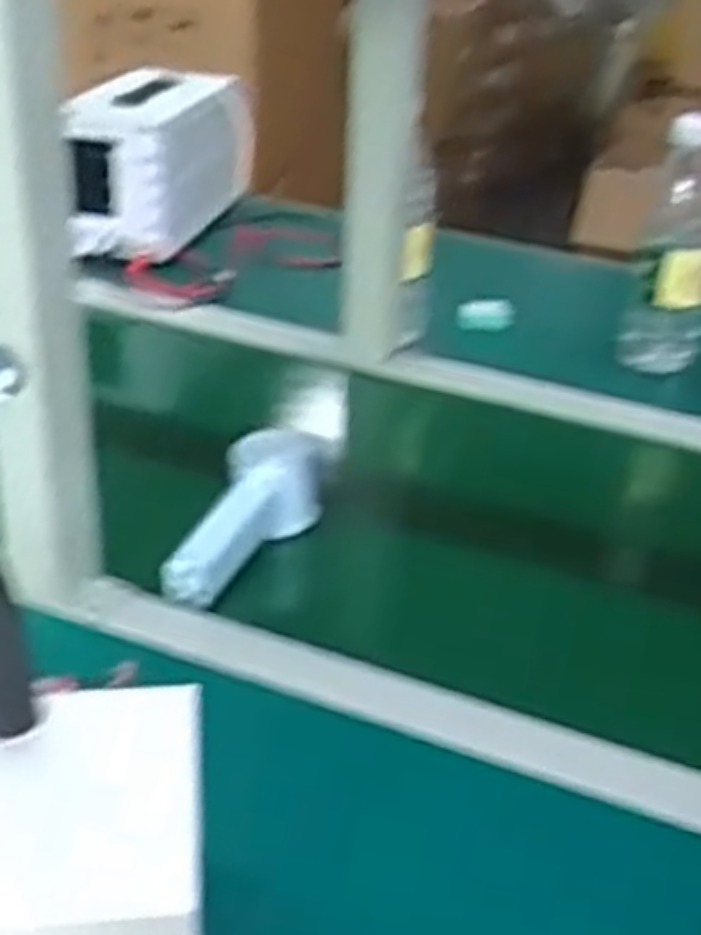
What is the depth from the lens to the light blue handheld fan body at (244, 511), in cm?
83.5
